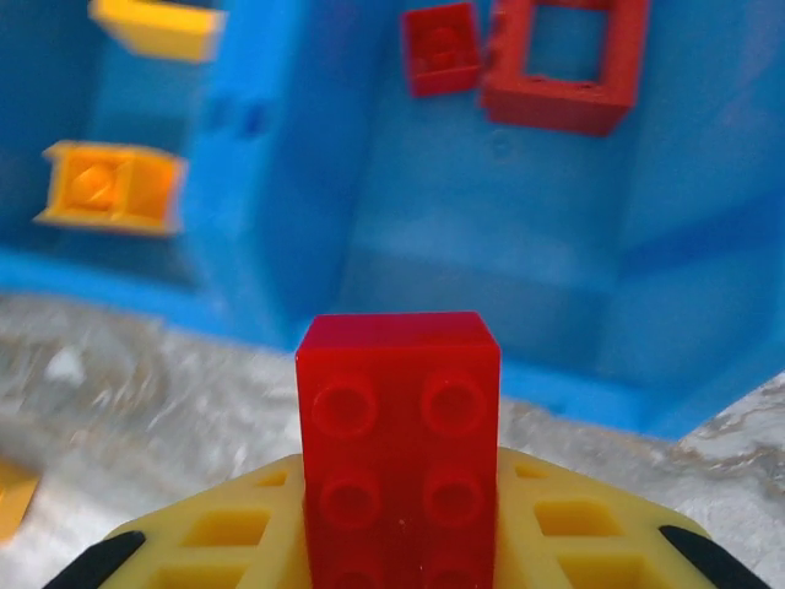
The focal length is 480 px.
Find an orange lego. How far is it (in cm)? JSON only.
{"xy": [107, 187], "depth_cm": 20.5}
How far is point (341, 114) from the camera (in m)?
0.182
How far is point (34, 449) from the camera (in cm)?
24.5
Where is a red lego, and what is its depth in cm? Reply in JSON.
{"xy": [399, 389], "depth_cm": 7.0}
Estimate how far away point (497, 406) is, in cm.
7.1
